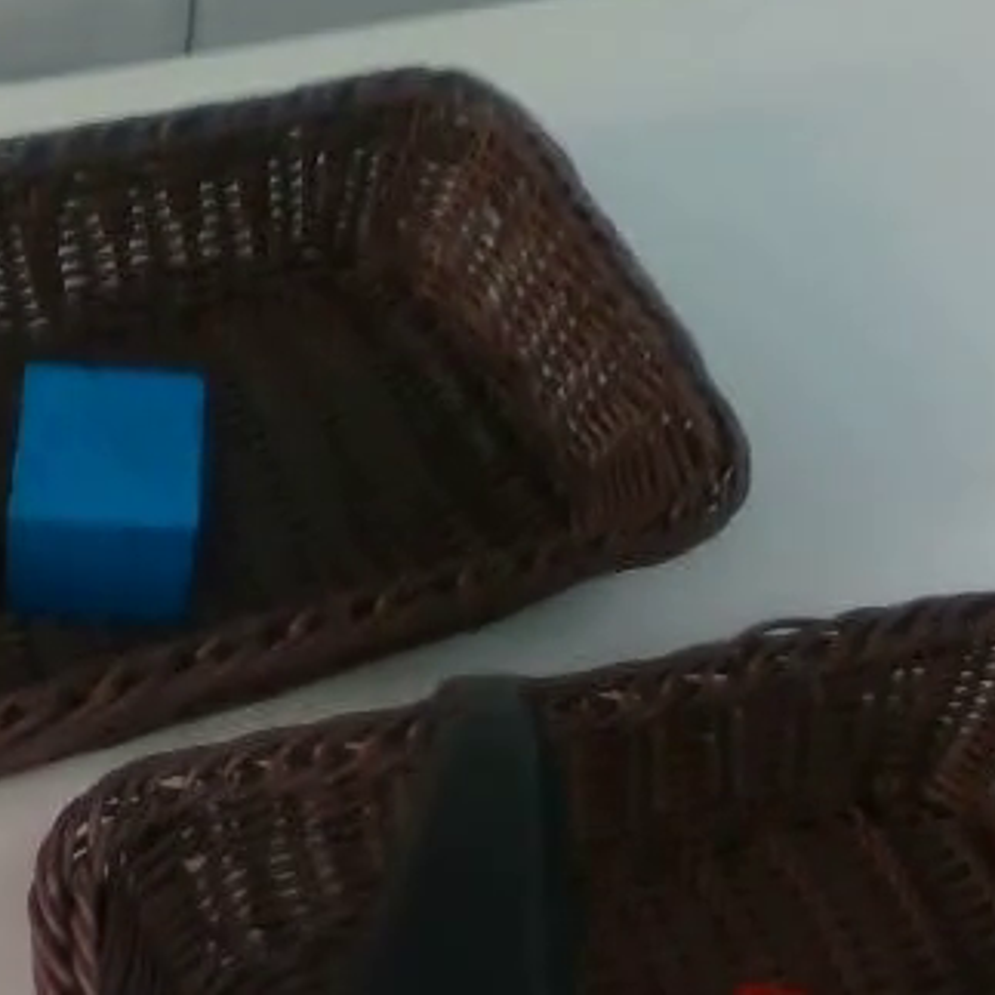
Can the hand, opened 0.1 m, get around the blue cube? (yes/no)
yes
